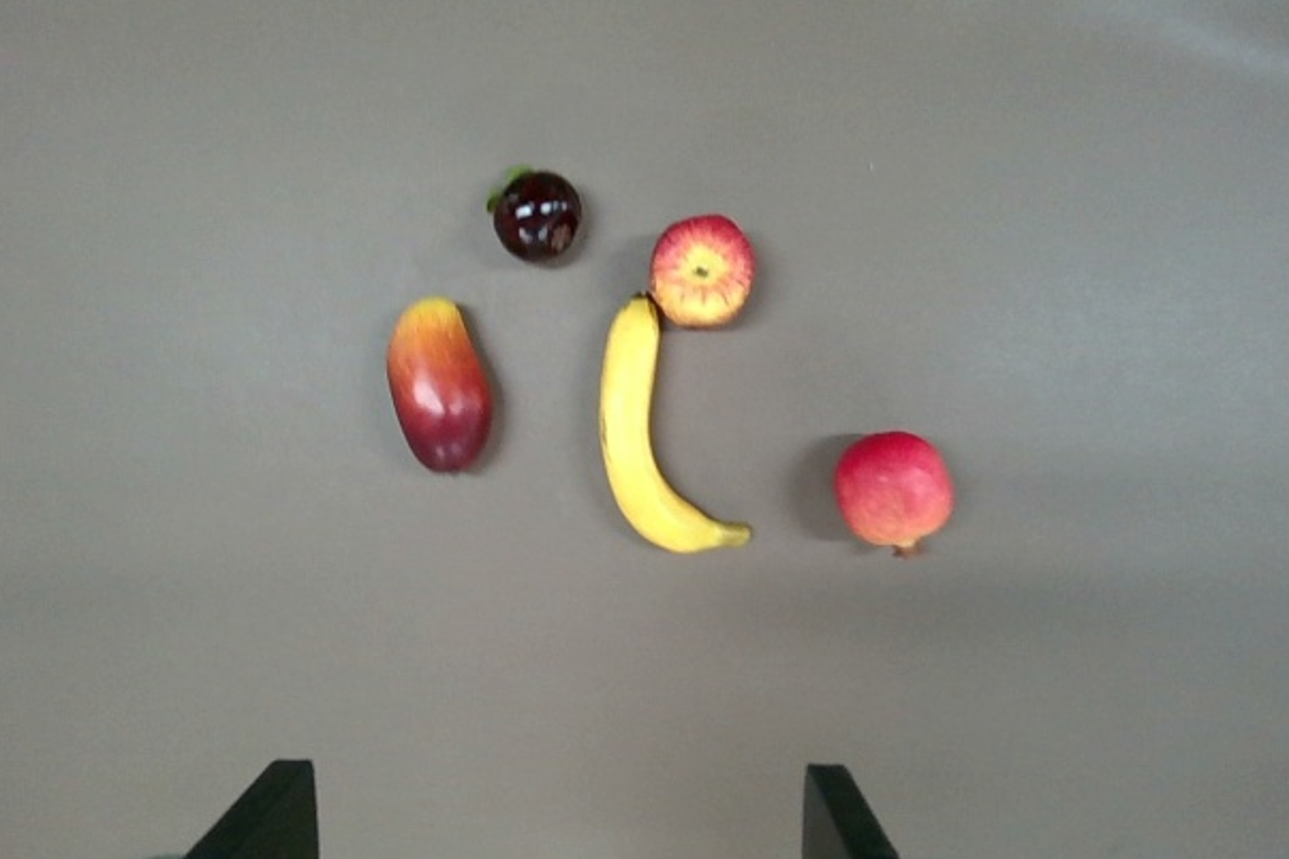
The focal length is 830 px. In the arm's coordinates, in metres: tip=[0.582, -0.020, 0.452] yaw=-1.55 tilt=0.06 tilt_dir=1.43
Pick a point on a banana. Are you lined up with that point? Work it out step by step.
Banana: pixel (659, 516)
Going straight down, the gripper lands at: (633, 533)
Gap right in the image ≈ 0.019 m
Gap up in the image ≈ 0.014 m
Image right, in the arm's axes = (cos(yaw), sin(yaw)) = (cos(-1.55), sin(-1.55)) = (0.021, -1.000)
Image up, in the arm's axes = (-sin(yaw), cos(yaw)) = (1.000, 0.021)
Move = gap right × image right + gap up × image up = 0.019 × (0.021, -1.000) + 0.014 × (1.000, 0.021) = (0.014, -0.019) m
New position = tip + move = (0.582, -0.020) + (0.014, -0.019) = (0.596, -0.039) m
Length of the move = √(0.014² + (-0.019)²) = 0.024 m
Lined up (within 0.02 m)? 0.024 ≥ 0.02, so no
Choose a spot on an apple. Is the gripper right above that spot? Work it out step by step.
Apple: pixel (702, 255)
Going straight down, the gripper lands at: (633, 533)
Gap right in the image ≈ 0.049 m
Gap up in the image ≈ 0.185 m
Image right, in the arm's axes = (cos(yaw), sin(yaw)) = (cos(-1.55), sin(-1.55)) = (0.021, -1.000)
Image up, in the arm's axes = (-sin(yaw), cos(yaw)) = (1.000, 0.021)
Move = gap right × image right + gap up × image up = 0.049 × (0.021, -1.000) + 0.185 × (1.000, 0.021) = (0.186, -0.045) m
New position = tip + move = (0.582, -0.020) + (0.186, -0.045) = (0.768, -0.065) m
Length of the move = √(0.186² + (-0.045)²) = 0.191 m
Lined up (within 0.02 m)? 0.191 ≥ 0.02, so no
